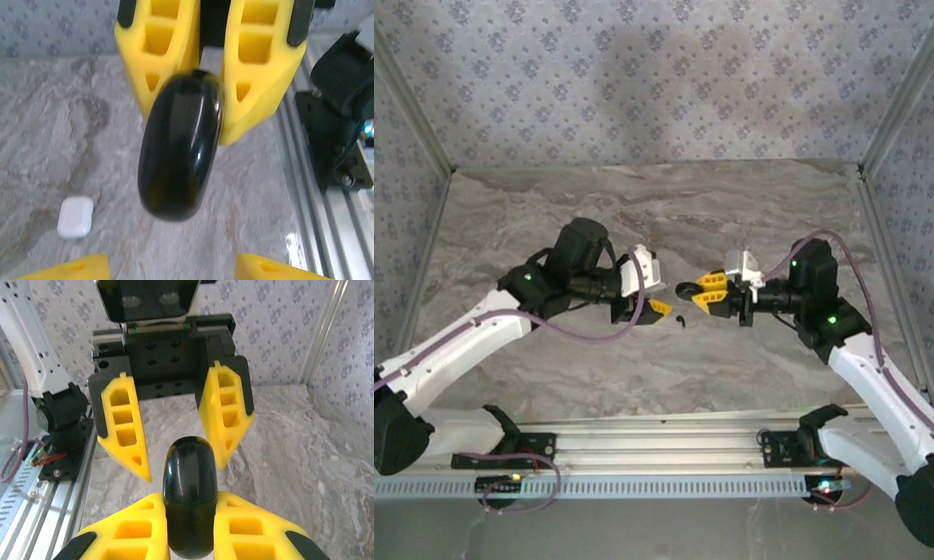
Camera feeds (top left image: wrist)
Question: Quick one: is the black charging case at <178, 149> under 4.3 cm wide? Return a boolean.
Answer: true

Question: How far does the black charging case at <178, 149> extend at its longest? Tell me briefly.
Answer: 4.4 cm or so.

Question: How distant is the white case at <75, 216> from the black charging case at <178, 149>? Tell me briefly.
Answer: About 32.9 cm, straight-line.

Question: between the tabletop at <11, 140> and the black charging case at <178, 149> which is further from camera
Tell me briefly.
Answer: The tabletop is further away.

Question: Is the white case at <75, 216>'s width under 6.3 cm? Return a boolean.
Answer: true

